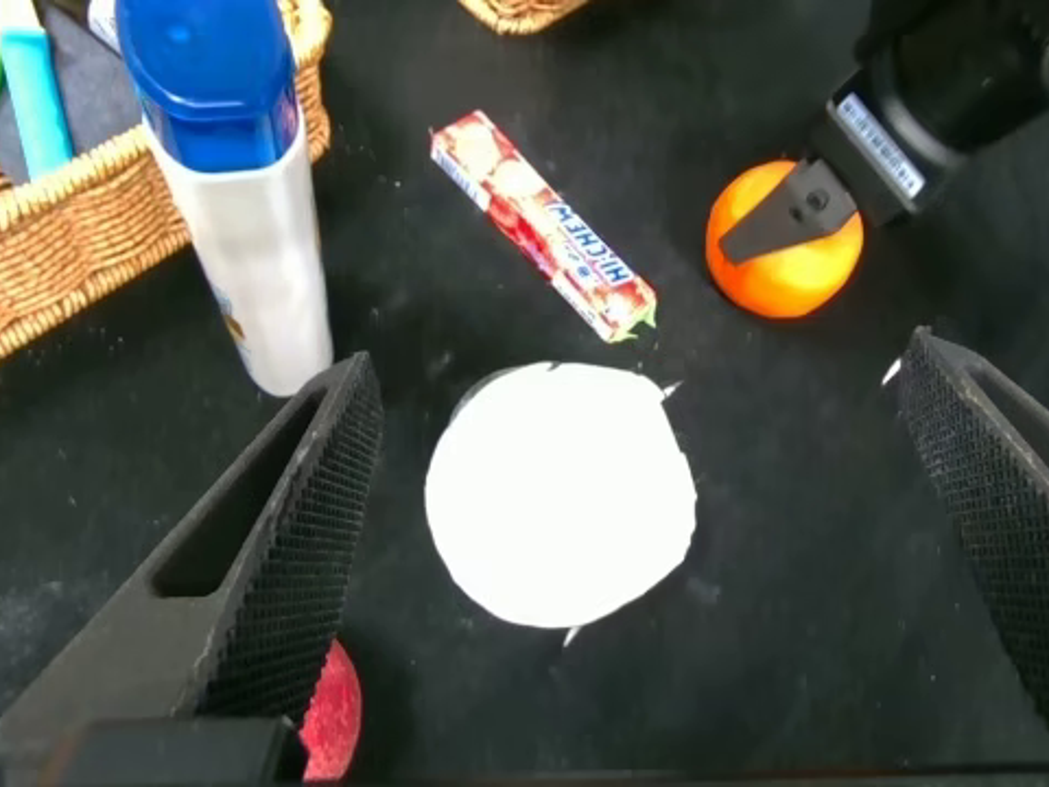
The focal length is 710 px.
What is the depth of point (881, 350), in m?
0.375
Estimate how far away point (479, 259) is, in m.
0.329
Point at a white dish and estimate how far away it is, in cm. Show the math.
Position in the image: (560, 492)
Endpoints: (431, 536), (682, 453)
Size in the image = √((682 - 431)² + (536 - 453)²) = 264 px
True size ≈ 10.3 cm
Distance from the camera = focal length · true size / size in the image = 710 · 10.3 / 264 = 27.7 cm
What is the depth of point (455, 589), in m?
0.276
